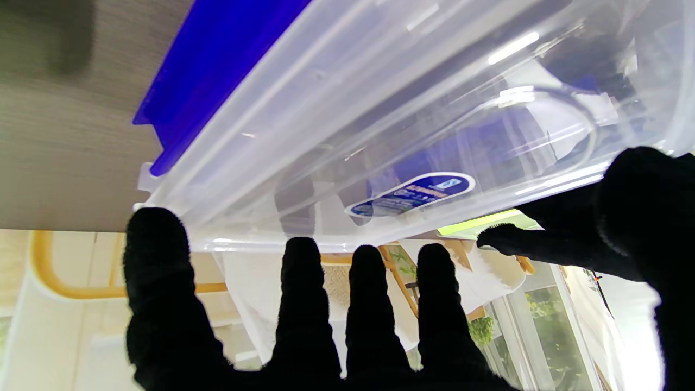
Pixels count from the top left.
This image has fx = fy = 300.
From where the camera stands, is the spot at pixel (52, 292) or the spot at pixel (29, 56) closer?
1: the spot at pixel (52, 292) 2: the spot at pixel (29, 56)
2
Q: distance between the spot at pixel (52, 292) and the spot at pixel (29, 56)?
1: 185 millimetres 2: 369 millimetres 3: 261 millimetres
3
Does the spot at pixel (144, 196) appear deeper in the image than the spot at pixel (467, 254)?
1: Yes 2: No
2
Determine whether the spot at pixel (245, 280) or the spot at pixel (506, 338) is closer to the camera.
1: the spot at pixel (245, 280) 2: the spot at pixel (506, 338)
1
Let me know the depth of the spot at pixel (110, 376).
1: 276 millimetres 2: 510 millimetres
1
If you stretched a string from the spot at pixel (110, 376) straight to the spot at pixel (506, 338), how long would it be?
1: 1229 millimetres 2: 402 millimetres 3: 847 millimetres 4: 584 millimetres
3
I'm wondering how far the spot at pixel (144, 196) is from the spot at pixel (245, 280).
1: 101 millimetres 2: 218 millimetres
2
